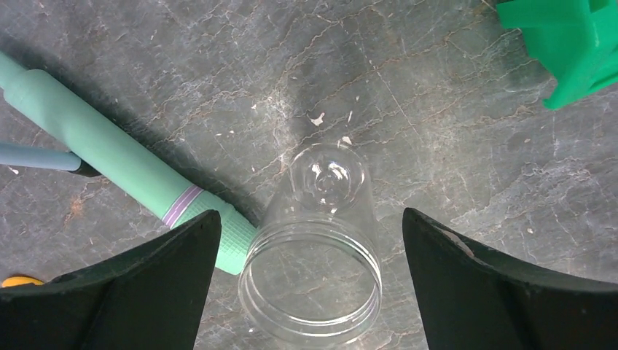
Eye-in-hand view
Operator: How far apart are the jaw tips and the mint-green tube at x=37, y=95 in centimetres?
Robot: 20.6 cm.
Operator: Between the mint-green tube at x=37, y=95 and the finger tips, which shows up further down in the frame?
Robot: The finger tips.
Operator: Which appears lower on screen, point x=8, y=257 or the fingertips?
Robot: Point x=8, y=257.
